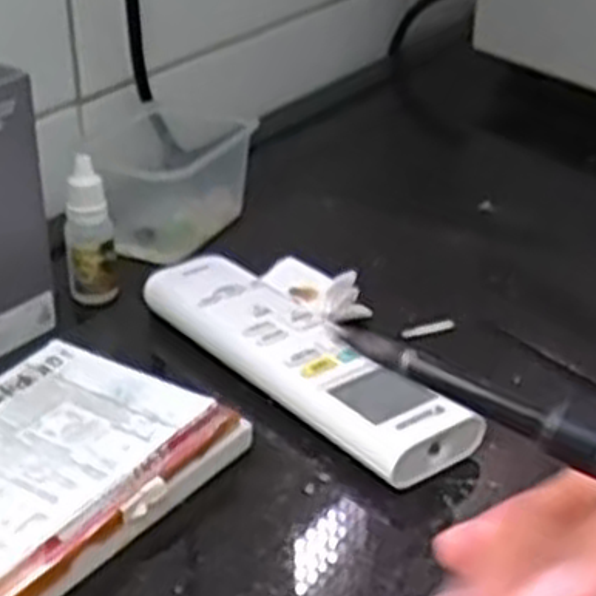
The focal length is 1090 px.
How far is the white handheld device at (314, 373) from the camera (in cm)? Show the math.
Edges: (154, 271), (457, 465)
Physical span ≈ 15.3 cm
Span in the image = sqrt((457 - 154)^2 + (465 - 271)^2) = 360 px
Depth = focal length * physical span / span in the image = 1090 * 15.3 / 360 = 46.3 cm
